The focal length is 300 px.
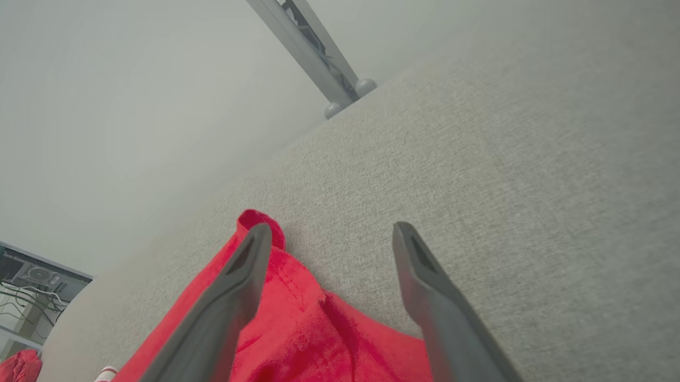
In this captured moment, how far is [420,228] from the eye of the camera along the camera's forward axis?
0.553ft

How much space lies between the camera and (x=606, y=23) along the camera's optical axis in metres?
0.18

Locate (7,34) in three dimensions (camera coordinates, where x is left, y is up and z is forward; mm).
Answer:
(540, 257, 458)

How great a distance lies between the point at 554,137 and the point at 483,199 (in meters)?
0.05

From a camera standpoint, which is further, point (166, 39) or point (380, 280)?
point (166, 39)

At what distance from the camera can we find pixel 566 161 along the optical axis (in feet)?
0.48

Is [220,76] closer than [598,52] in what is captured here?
No

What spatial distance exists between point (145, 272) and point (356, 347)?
344 mm

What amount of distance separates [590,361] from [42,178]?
947mm

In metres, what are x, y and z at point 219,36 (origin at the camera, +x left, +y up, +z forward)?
(0.198, 0.254, 0.502)

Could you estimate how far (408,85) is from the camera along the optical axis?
0.27m

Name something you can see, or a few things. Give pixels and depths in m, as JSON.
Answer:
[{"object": "garment", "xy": [316, 342], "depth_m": 0.129}]

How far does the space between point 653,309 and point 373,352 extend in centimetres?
9.9

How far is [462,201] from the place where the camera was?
0.539 ft

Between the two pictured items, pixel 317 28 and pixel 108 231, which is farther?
pixel 108 231

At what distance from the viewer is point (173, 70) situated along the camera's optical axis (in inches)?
20.92

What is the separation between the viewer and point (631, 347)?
0.318 feet

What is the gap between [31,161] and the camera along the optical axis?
2.038 ft
